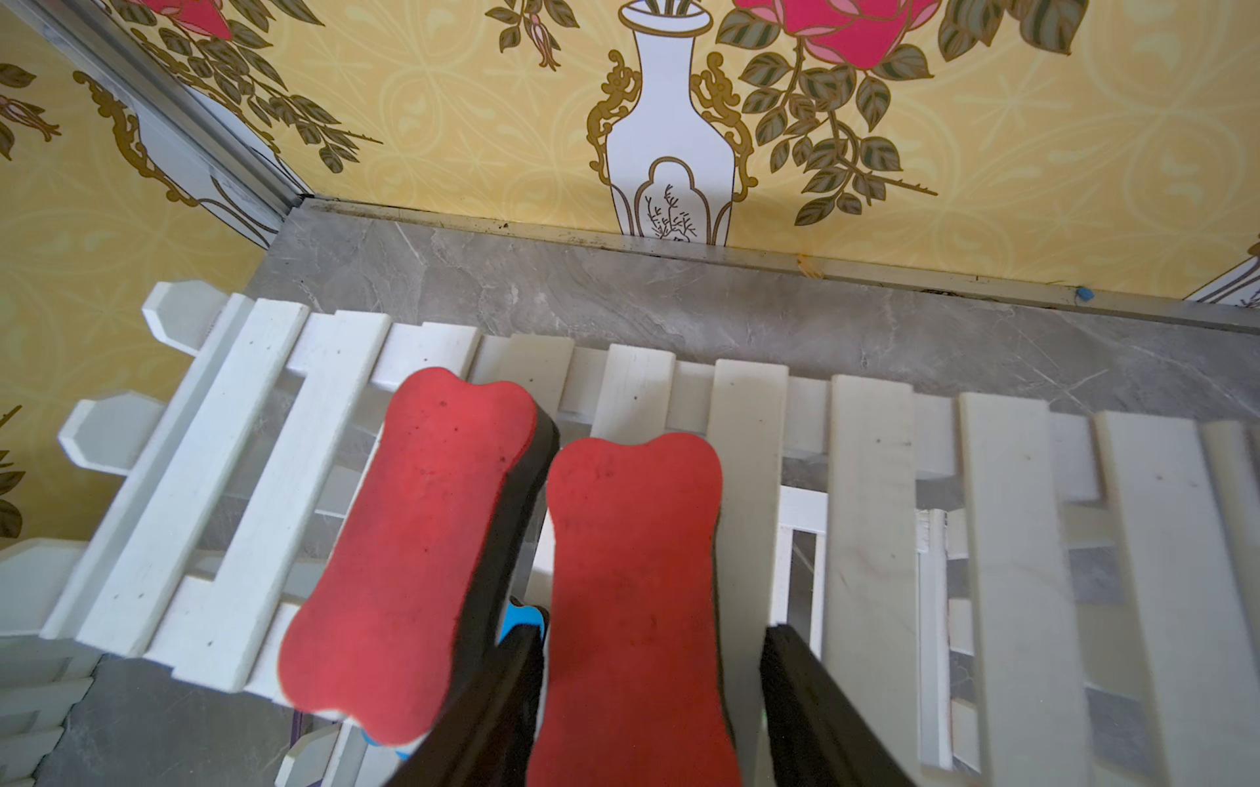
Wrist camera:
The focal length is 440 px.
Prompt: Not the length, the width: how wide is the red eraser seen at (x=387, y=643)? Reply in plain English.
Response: The physical width of the red eraser seen at (x=387, y=643) comes out to 3.9 cm.

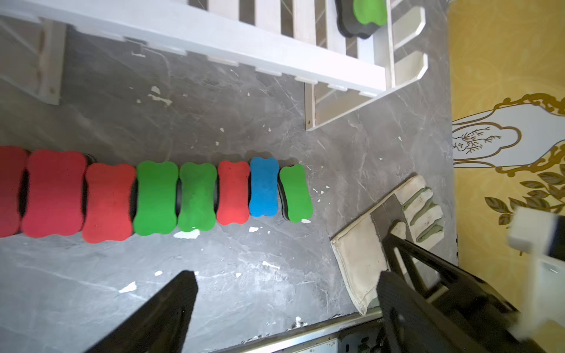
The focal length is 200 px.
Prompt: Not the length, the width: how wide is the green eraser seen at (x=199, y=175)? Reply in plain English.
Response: The physical width of the green eraser seen at (x=199, y=175) comes out to 3.2 cm.

